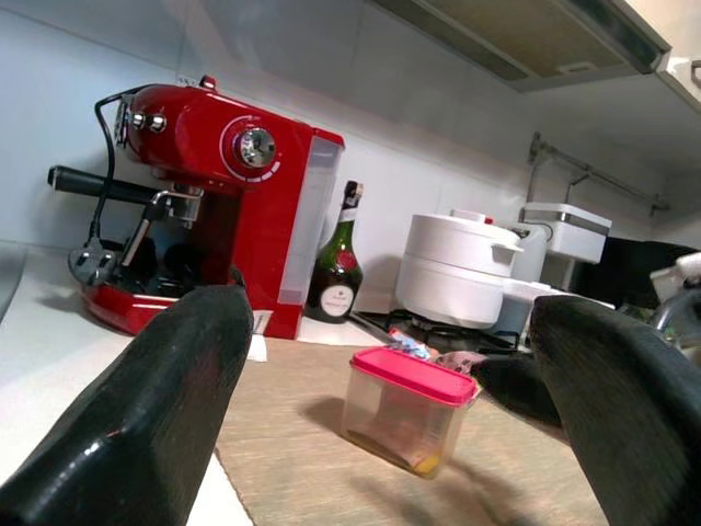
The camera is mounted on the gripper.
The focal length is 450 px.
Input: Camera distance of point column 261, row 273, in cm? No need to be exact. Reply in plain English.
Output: Point column 261, row 273 lies at roughly 53 cm from the camera.
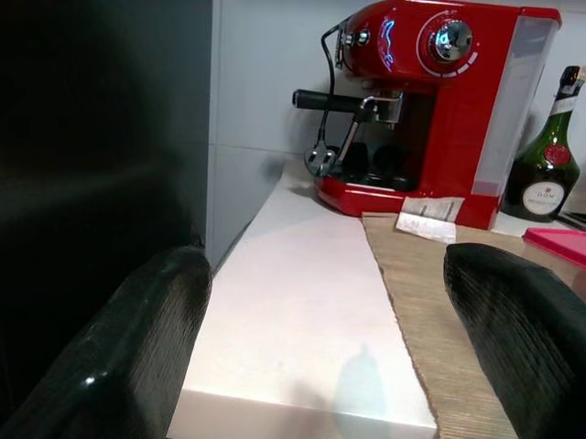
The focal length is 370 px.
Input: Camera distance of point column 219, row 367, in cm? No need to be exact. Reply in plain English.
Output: Point column 219, row 367 lies at roughly 20 cm from the camera.
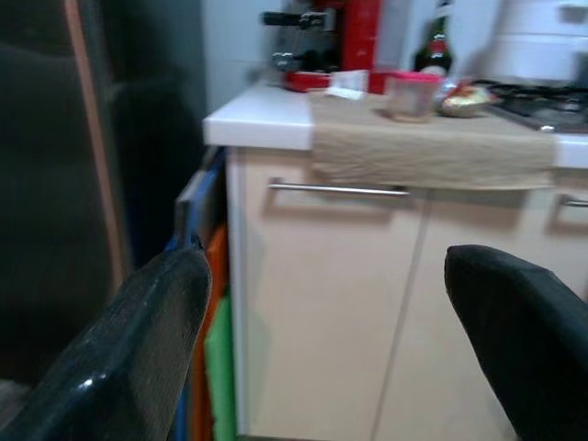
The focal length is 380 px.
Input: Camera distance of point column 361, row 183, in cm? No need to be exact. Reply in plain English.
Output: Point column 361, row 183 lies at roughly 53 cm from the camera.
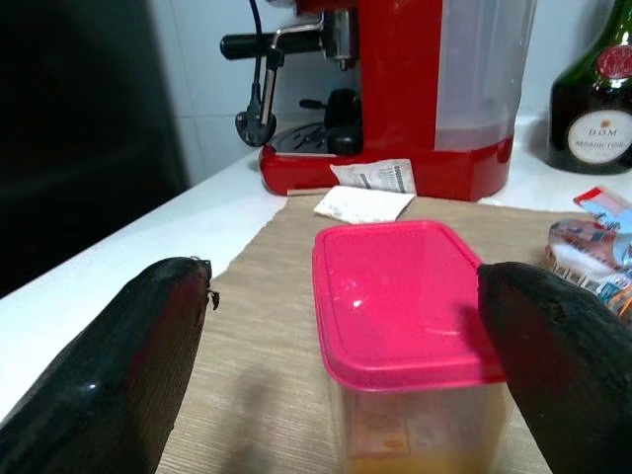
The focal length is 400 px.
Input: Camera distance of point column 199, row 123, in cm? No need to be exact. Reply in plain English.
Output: Point column 199, row 123 lies at roughly 66 cm from the camera.
